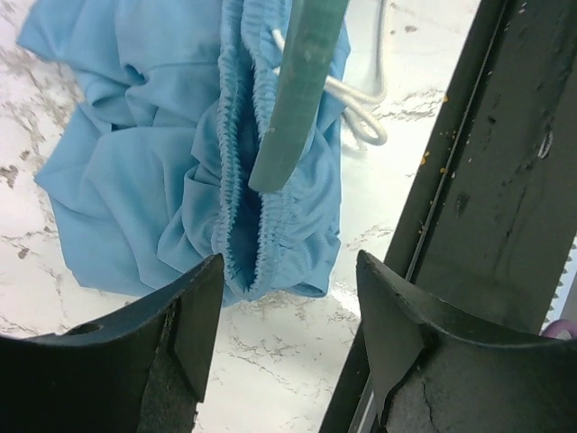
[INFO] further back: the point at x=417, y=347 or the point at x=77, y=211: The point at x=77, y=211.
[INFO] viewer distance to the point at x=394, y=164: 292 mm.
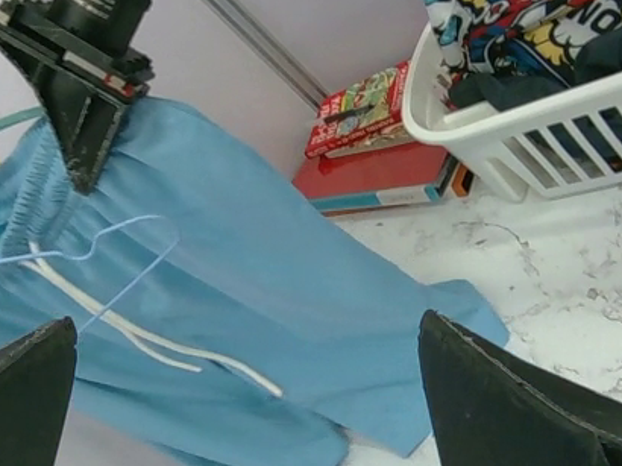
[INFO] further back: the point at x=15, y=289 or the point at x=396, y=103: The point at x=396, y=103.
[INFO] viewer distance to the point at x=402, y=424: 613 mm.
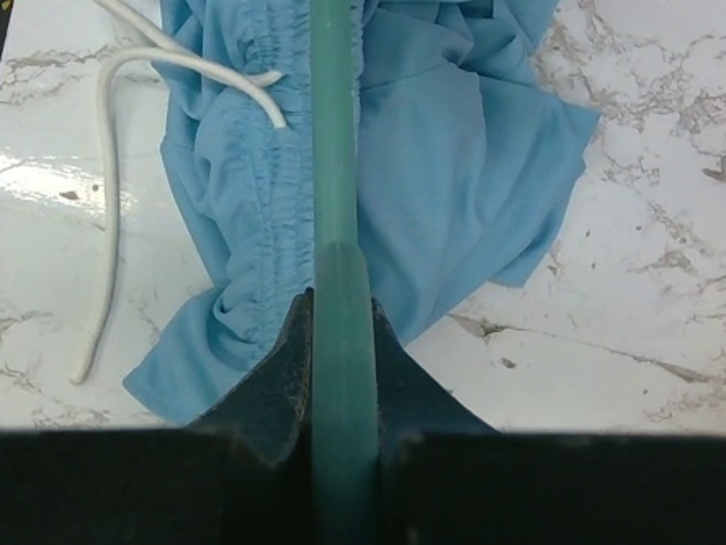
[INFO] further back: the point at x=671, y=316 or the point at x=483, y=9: The point at x=671, y=316.
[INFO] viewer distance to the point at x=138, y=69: 328 mm.
